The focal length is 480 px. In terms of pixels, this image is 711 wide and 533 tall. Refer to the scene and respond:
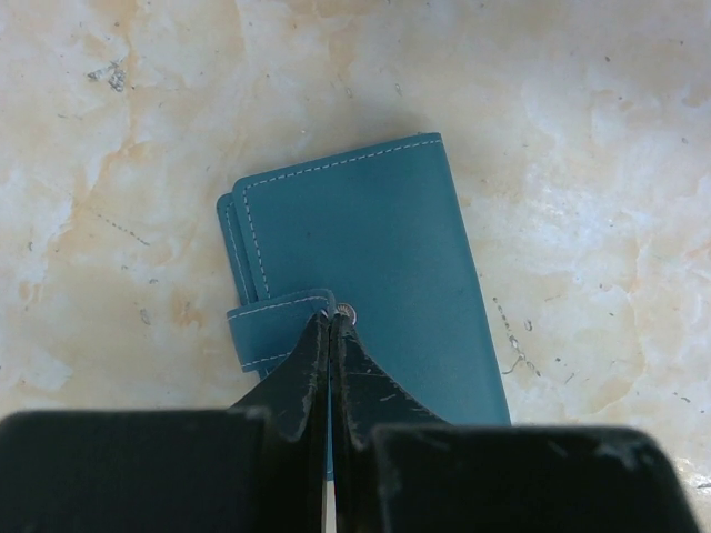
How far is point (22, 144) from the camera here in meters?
0.166

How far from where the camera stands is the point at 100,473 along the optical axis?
1.18 inches

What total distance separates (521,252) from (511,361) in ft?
0.128

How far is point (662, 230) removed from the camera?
17.5cm

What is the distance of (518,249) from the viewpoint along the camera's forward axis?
174 millimetres

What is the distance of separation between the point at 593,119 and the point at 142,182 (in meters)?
0.163

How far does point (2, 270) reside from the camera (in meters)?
0.167

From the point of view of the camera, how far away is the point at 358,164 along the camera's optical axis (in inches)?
6.17

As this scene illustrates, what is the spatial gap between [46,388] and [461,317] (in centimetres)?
15.0

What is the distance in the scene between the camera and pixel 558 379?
0.175 meters

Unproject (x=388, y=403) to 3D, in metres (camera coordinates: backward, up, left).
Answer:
(-0.082, -0.023, -0.005)

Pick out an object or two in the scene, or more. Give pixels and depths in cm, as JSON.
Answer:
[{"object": "wallet", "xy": [374, 240], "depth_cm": 15.8}]

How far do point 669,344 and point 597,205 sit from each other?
5.6cm

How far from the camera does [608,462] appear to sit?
0.105 feet

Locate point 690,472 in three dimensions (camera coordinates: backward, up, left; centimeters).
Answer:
(-17.7, -7.4, -12.0)
